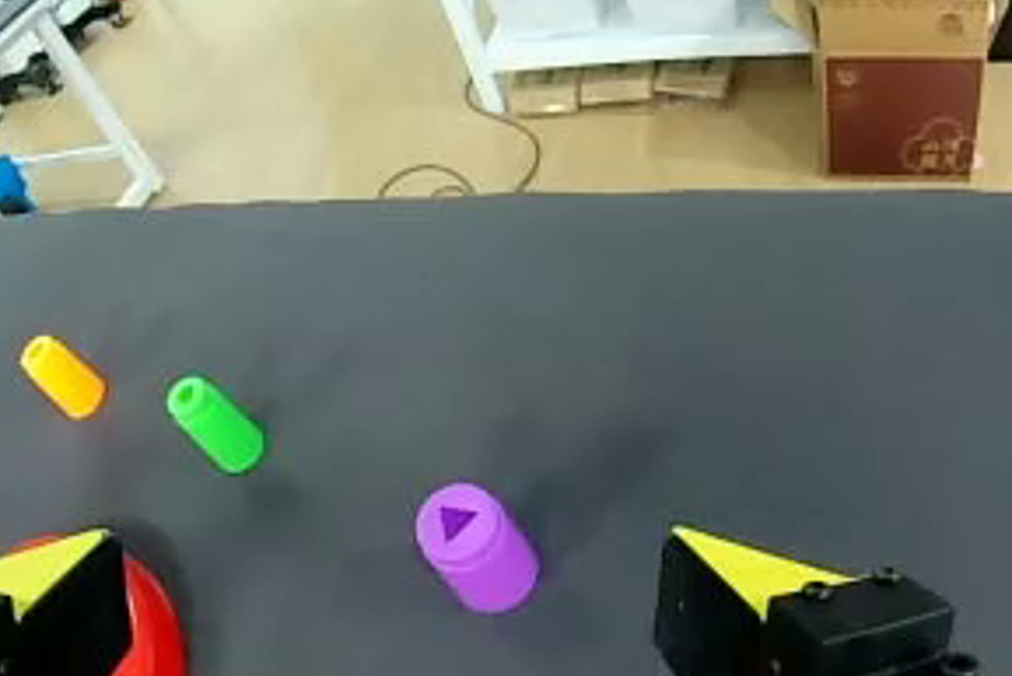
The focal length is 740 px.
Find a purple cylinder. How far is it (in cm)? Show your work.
Location: (467, 544)
Edges: (439, 577), (512, 522)
Apparent span = √((512 - 439)² + (577 - 522)²) = 91 px
True span ≈ 3.2 cm
Depth = focal length · true span / apparent span = 740 · 3.2 / 91 = 26.0 cm
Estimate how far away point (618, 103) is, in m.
1.73
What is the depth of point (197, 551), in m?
0.35
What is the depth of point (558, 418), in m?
0.33
